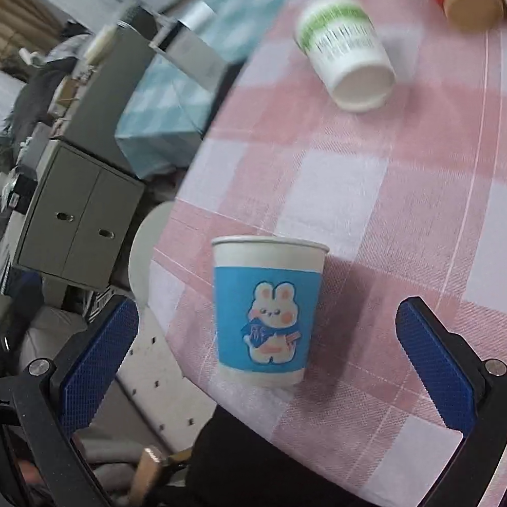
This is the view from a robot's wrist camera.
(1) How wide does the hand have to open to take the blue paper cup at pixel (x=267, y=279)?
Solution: 5.7cm.
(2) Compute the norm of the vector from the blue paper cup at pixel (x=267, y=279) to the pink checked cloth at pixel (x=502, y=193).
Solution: 15.3cm.
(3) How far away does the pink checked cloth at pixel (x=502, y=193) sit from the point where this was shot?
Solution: 15.5cm.
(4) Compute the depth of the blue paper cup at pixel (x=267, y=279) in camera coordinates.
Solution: 16.3cm.
